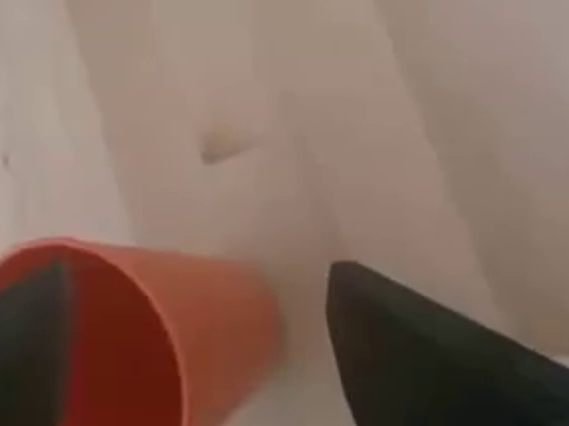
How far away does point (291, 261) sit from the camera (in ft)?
0.941

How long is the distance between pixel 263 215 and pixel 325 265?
34 mm

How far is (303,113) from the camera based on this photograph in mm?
286

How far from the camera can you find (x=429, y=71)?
270mm

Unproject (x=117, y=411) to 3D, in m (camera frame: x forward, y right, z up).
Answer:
(0.225, -0.059, -0.070)

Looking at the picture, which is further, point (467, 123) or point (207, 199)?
point (207, 199)

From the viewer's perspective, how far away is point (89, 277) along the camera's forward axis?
21.3 centimetres

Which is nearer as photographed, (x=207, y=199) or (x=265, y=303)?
(x=265, y=303)

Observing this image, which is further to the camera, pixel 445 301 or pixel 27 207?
pixel 27 207

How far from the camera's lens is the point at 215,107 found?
0.978ft

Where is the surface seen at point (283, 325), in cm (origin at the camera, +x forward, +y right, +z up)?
(28.8, -0.2, -4.8)

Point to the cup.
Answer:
(131, 373)

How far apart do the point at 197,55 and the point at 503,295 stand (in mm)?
164

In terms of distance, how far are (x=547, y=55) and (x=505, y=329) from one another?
0.102 meters

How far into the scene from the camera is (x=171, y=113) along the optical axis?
0.305 meters

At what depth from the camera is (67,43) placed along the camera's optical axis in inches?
12.76

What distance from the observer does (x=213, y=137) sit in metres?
0.298

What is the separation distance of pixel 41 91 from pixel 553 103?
23.8 cm
